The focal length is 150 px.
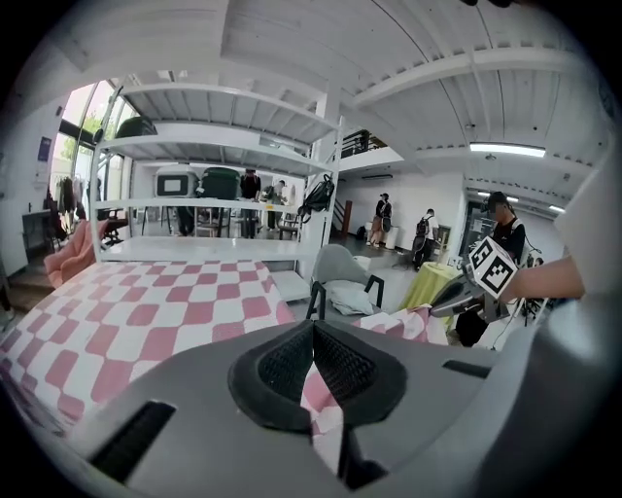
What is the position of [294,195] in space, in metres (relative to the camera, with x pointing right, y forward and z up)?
(-0.535, 4.550, 1.672)

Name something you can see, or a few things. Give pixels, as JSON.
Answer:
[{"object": "cloth", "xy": [321, 400]}]

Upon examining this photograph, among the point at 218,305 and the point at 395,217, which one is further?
the point at 395,217

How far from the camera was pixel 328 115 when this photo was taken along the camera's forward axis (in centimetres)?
145.8

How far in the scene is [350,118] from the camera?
177.6 cm

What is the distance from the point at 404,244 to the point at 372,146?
10.737ft

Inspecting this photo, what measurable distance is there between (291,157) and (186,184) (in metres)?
0.80

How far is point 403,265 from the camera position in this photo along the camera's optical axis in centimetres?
367.4

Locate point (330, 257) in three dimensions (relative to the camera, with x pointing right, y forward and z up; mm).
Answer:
(141, 1059, -69)

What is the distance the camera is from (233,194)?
3.301 feet

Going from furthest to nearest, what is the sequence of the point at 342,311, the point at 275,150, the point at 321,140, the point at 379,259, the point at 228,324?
the point at 379,259 → the point at 321,140 → the point at 275,150 → the point at 342,311 → the point at 228,324

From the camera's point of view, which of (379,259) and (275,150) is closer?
(275,150)

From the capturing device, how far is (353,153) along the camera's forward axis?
450.3 cm

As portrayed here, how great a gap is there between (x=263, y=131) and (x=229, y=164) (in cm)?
53.7

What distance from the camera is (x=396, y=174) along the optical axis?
402.7 centimetres

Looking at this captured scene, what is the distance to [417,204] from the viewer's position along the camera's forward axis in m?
3.64

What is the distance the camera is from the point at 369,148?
13.002ft

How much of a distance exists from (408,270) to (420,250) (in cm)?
66.8
